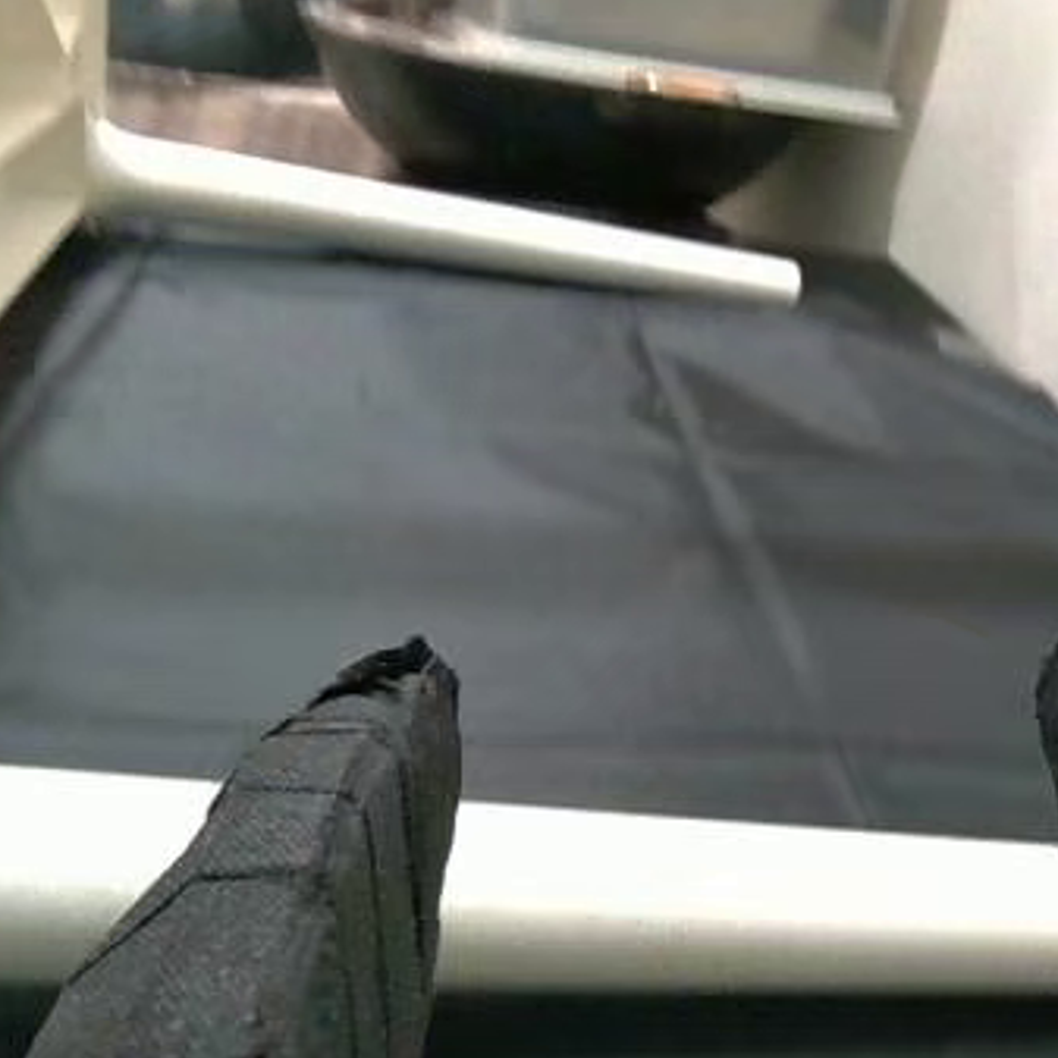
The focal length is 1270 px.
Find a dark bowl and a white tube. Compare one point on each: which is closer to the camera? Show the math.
Dark bowl: at (472, 127), depth ≈ 86.0 cm
White tube: at (139, 174), depth ≈ 65.3 cm
Compare the depths: 65.3 < 86.0
Closer to the camera: white tube
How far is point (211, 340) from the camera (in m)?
0.547
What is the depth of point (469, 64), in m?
0.829
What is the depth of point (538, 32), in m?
0.808
